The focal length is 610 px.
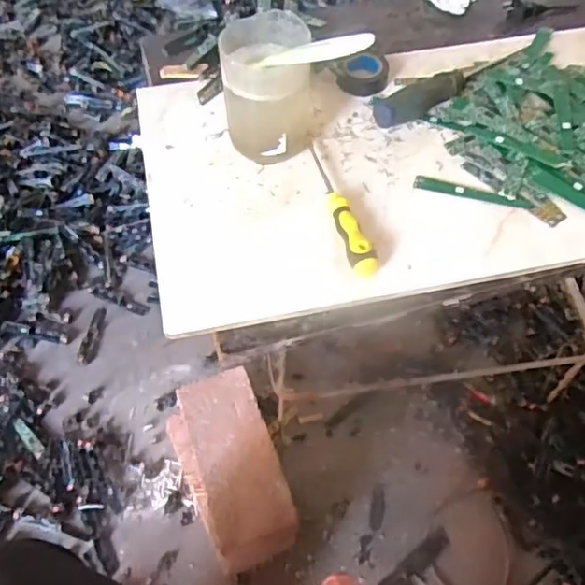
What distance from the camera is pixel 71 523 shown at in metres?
0.781

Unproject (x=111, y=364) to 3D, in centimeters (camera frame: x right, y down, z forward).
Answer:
(-27.5, 11.0, 92.4)

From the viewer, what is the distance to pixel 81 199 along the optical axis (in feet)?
3.459

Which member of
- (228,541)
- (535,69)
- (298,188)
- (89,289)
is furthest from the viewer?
(89,289)

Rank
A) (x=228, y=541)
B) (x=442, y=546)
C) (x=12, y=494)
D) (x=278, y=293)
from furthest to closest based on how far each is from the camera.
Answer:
(x=12, y=494) → (x=228, y=541) → (x=278, y=293) → (x=442, y=546)

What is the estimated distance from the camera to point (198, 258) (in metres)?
0.485

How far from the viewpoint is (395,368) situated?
92.0cm

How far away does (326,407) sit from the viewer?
2.942 feet

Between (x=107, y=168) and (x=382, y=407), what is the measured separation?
642 mm

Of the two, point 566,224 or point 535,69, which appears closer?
point 566,224

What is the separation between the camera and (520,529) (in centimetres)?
78.3

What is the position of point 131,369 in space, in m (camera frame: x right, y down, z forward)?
(-0.244, 0.117, 0.921)

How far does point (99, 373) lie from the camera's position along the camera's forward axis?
0.915m

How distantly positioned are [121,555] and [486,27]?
76.6 cm

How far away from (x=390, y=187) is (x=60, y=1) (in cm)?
117.4

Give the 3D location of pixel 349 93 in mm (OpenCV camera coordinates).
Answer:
(57, -198, 607)

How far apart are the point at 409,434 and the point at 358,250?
1.587ft

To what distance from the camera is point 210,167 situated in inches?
21.33

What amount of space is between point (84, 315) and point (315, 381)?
1.245ft

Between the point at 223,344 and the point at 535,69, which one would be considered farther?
the point at 535,69

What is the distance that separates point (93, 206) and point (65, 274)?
0.470ft

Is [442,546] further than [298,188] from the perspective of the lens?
No

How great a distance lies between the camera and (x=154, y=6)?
1.386m
